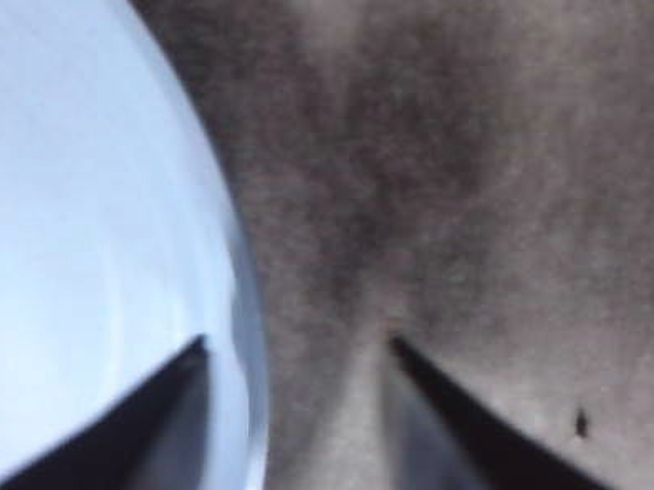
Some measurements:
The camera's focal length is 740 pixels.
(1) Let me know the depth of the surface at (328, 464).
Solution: 15.4 centimeters
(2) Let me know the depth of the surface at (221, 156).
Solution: 14.1 centimeters
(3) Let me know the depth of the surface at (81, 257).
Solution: 14.3 centimeters
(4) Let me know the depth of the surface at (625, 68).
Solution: 11.7 centimeters
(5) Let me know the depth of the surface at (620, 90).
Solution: 11.9 centimeters
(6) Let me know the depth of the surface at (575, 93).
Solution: 12.0 centimeters
